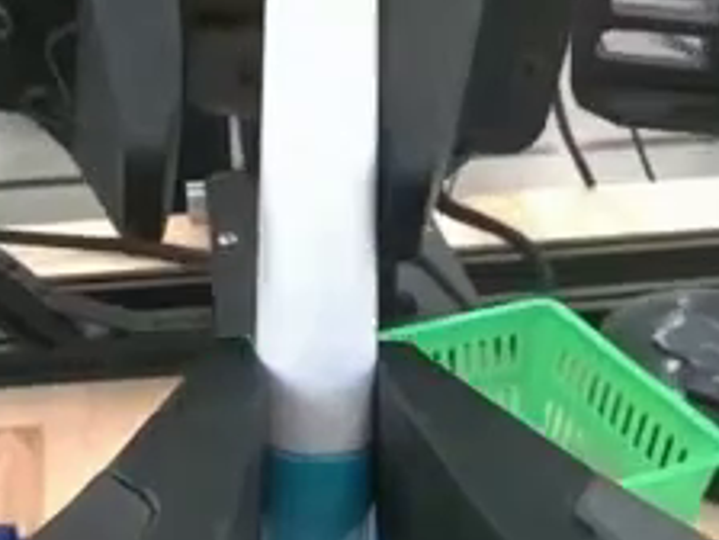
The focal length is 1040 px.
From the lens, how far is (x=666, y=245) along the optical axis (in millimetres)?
565

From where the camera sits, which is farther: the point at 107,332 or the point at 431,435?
the point at 107,332

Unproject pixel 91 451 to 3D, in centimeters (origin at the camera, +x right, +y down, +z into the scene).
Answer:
(-11.5, 7.7, 43.9)

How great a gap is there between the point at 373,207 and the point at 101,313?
0.402 meters

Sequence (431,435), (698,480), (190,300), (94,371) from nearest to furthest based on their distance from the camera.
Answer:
(431,435) → (698,480) → (94,371) → (190,300)

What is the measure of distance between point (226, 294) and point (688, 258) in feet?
0.790

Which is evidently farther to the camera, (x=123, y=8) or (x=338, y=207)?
(x=123, y=8)

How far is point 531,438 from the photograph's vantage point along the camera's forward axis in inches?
3.33

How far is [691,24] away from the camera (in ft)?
0.606

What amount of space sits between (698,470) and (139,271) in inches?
11.42

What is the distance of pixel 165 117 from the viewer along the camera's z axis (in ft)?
0.340

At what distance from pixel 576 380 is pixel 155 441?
0.360 metres

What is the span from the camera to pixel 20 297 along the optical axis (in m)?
0.462

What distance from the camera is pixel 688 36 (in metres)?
0.186

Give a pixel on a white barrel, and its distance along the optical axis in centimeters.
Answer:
(316,165), 9.0 centimeters

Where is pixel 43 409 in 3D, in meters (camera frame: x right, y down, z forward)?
(-0.144, 0.064, 0.463)

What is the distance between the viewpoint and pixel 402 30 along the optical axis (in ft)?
0.383

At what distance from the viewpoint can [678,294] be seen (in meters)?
0.508
